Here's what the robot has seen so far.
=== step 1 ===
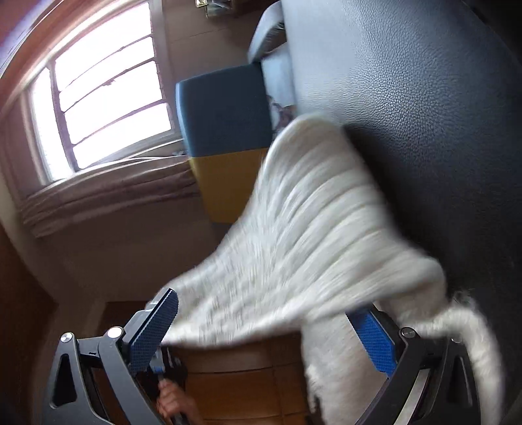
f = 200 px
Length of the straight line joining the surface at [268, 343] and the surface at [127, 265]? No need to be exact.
1398 mm
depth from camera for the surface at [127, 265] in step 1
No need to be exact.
1506 mm
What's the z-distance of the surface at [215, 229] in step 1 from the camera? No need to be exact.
1160 mm
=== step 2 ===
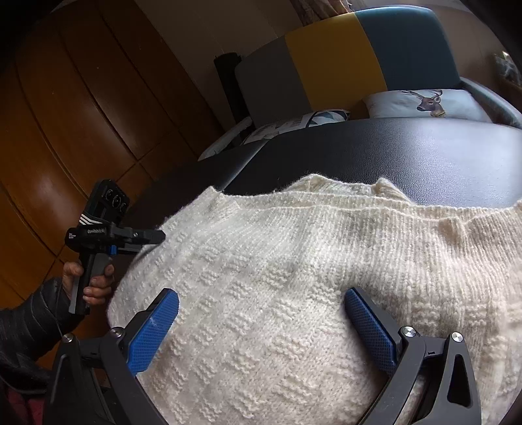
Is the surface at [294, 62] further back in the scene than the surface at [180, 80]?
No
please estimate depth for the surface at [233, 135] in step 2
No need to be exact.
976 mm
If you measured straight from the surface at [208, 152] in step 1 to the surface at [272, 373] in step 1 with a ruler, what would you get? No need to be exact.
1487 mm
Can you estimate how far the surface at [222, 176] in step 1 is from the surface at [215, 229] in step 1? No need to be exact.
359 mm
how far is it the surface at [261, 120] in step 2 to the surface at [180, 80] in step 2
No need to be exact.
630 mm
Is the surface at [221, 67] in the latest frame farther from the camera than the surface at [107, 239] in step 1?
No
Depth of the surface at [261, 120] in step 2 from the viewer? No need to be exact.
1009 mm
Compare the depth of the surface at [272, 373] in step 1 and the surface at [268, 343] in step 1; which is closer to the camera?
The surface at [272, 373] in step 1
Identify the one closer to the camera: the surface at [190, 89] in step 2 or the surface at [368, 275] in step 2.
The surface at [368, 275] in step 2
